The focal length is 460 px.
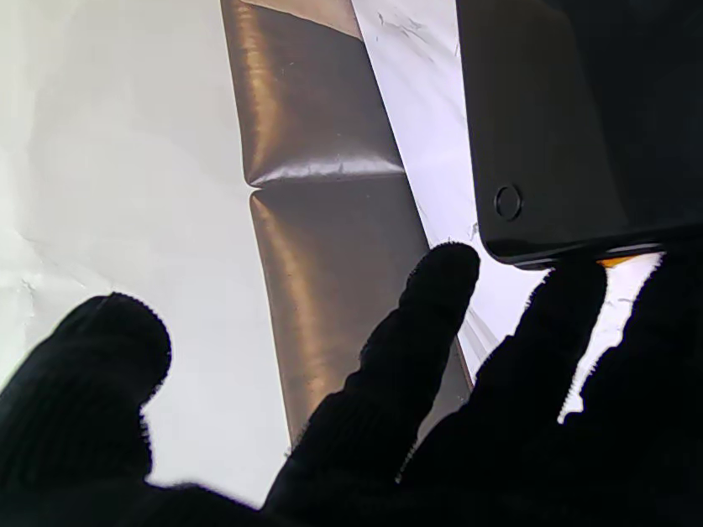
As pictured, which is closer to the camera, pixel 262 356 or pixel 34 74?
pixel 262 356

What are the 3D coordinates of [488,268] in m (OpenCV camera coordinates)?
(0.120, 0.005, 0.388)

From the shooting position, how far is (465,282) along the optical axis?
5.38 inches

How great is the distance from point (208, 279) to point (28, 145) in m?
0.209

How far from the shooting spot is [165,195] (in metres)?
0.476

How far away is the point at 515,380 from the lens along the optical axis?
0.108 metres

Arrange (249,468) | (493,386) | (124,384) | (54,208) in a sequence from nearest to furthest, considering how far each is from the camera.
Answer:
(124,384) < (493,386) < (249,468) < (54,208)

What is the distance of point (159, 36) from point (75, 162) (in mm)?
182

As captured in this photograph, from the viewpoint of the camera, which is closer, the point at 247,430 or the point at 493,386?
the point at 493,386

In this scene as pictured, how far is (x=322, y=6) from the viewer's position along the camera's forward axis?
24.73 inches

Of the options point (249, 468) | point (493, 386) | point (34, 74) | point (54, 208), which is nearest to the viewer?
point (493, 386)

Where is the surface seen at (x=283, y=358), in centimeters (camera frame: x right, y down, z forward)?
(-6.2, 9.0, 44.2)

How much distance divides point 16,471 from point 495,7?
0.516 feet

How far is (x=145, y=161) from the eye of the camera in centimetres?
48.5

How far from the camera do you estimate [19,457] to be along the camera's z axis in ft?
0.226

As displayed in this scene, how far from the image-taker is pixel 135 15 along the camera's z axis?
21.59 inches

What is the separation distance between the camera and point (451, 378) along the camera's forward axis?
18.38 inches

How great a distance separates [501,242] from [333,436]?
0.261 feet

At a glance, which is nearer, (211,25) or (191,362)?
(191,362)

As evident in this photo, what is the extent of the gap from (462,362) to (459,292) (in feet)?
1.189

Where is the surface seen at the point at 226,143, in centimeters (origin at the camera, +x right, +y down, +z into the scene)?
(-13.2, -12.9, 51.4)

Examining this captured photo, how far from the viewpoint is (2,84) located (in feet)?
1.590

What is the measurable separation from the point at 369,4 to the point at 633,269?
0.483m
